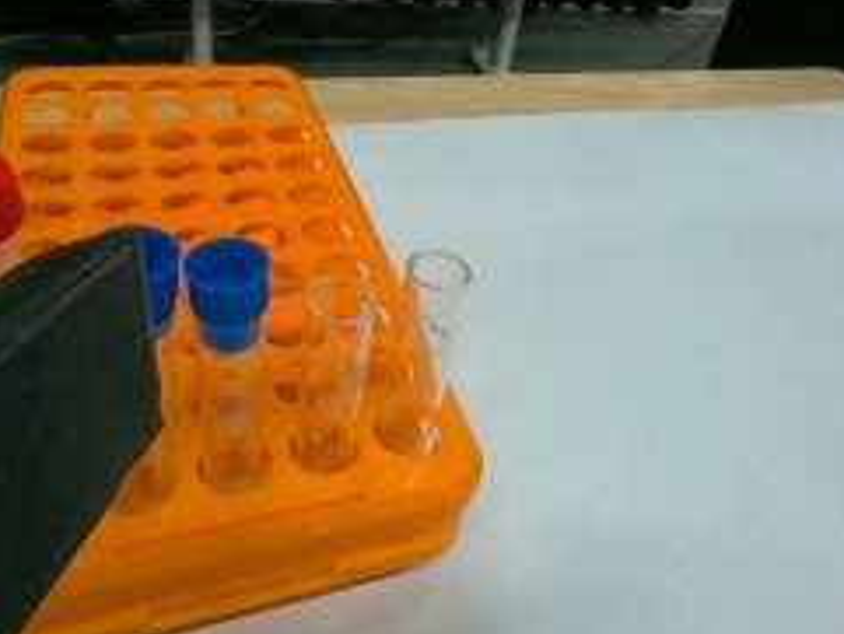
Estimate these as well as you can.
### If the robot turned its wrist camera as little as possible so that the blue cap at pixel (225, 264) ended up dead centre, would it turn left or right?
Left

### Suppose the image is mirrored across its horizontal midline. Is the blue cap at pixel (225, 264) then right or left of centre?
Left

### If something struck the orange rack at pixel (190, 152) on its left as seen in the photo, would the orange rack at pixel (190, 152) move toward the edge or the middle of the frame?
The middle

